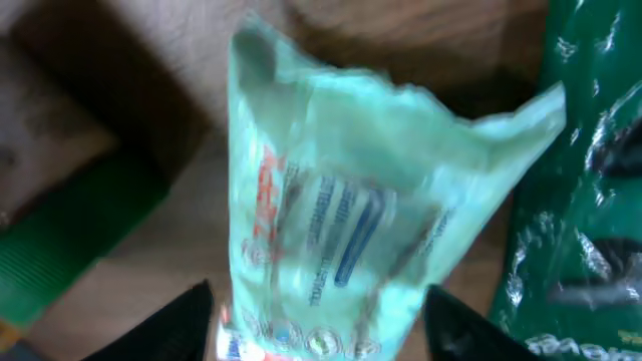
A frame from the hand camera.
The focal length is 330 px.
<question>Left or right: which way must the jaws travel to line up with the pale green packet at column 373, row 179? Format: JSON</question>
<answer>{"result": "right"}</answer>
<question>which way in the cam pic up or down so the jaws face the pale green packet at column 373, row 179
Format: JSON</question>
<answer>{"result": "up"}</answer>
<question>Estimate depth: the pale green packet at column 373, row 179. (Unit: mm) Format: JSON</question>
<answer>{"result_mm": 84}</answer>
